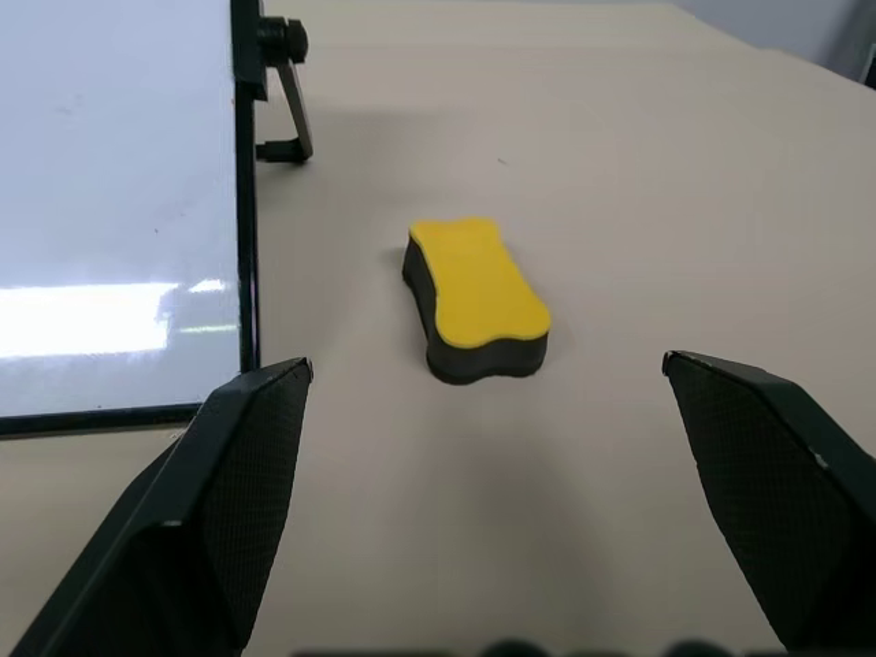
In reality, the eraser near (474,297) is 4 cm wide.
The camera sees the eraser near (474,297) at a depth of 17 cm.
